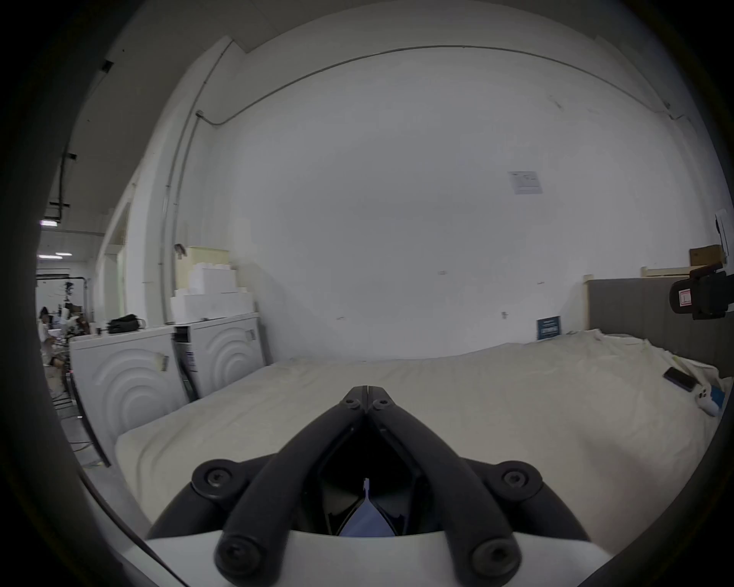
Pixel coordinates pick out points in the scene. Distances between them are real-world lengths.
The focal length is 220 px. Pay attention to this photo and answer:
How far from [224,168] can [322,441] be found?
2506 mm

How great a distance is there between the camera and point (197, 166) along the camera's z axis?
1.569m

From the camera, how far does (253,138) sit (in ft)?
5.044

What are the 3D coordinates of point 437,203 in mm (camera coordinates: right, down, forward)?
(411, -539, 1168)

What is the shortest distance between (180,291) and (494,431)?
4.802 ft

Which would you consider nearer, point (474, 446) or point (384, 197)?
point (474, 446)

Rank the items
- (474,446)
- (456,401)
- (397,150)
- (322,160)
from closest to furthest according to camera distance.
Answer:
(474,446)
(456,401)
(397,150)
(322,160)

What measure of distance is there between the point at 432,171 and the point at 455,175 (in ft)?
0.474

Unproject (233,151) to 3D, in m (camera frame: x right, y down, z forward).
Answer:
(-1.373, -1.460, 1.607)

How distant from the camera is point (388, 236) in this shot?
4.097 ft

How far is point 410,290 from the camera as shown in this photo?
1226mm

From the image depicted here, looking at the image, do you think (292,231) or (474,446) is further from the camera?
(292,231)

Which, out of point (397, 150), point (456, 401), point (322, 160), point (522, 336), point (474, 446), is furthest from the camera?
point (322, 160)

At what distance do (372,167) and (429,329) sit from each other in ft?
3.530

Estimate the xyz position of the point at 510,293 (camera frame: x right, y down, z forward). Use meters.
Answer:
(0.821, -0.005, 1.073)

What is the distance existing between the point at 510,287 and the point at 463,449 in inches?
39.25

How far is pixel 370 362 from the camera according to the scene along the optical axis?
1179 mm

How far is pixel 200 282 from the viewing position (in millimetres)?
996

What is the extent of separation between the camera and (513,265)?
41.84 inches

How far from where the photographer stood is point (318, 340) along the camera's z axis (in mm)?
1391

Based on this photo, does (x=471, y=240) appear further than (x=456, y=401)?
Yes

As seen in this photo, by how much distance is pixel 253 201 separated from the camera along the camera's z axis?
1521 mm

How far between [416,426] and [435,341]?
119.9cm
